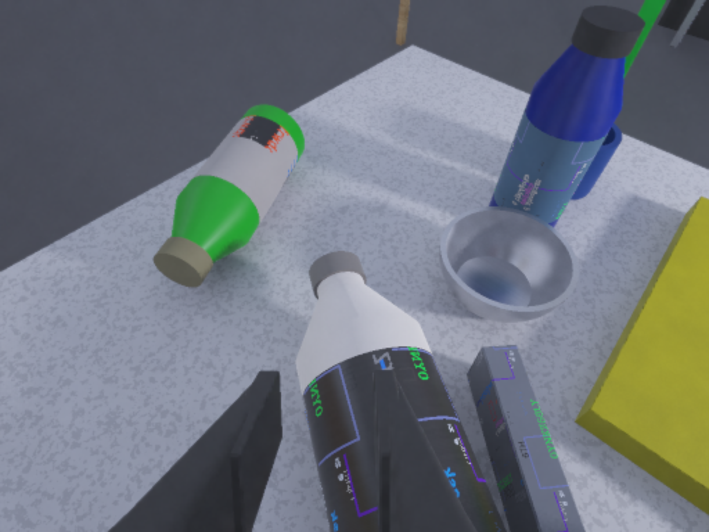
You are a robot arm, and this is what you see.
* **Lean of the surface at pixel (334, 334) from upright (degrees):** 64
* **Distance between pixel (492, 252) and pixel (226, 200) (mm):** 175
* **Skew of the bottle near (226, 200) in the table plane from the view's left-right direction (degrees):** 73
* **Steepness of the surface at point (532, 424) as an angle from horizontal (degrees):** 0
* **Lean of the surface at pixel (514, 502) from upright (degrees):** 0
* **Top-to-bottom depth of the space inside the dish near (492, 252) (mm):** 31
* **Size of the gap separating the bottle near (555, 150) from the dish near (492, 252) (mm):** 12
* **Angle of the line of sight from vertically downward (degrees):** 38
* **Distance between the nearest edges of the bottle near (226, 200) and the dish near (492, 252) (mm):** 115
